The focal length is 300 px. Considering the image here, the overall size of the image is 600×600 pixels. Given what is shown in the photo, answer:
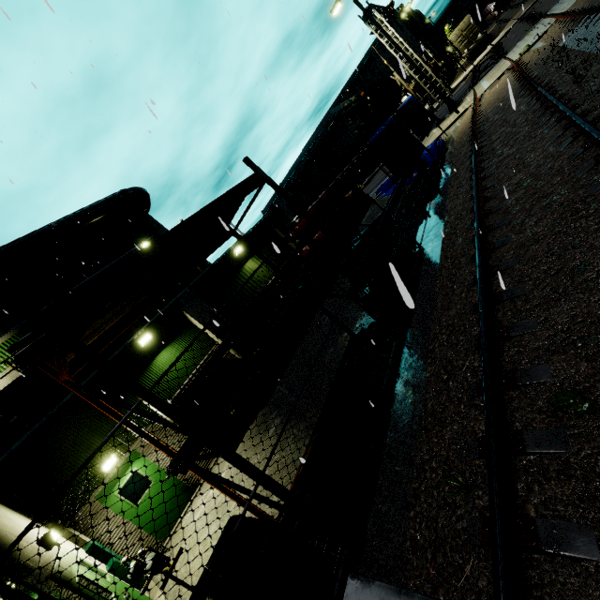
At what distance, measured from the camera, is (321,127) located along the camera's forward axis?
44844mm

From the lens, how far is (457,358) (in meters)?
4.35

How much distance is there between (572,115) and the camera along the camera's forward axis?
6020mm

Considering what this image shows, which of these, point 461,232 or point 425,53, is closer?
point 461,232

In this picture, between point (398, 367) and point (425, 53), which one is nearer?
point (398, 367)

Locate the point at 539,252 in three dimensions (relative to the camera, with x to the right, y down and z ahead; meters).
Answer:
(3.55, -0.70, 4.45)

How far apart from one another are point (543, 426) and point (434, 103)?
166 feet

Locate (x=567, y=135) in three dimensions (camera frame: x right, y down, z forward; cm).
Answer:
(545, -335, 611)

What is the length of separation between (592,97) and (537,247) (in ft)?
15.2

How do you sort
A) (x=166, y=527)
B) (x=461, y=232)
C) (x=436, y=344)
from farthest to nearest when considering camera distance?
(x=166, y=527), (x=461, y=232), (x=436, y=344)

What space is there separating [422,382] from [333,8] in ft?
74.9

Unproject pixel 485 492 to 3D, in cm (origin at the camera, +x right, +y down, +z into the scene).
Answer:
(173, 180, 281)

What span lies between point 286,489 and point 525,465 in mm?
2434

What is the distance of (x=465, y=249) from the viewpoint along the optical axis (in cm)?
629

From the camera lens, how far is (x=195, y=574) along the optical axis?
253 inches

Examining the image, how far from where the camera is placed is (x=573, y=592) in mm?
1984

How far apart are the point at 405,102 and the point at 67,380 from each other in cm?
1764

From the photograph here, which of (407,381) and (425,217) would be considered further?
(425,217)

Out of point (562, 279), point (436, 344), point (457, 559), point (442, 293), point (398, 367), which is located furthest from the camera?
point (442, 293)

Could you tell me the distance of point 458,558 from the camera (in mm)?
2645

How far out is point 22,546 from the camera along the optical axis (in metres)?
5.00

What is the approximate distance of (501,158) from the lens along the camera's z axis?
8133 millimetres

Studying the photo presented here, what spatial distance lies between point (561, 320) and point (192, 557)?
28.9 ft
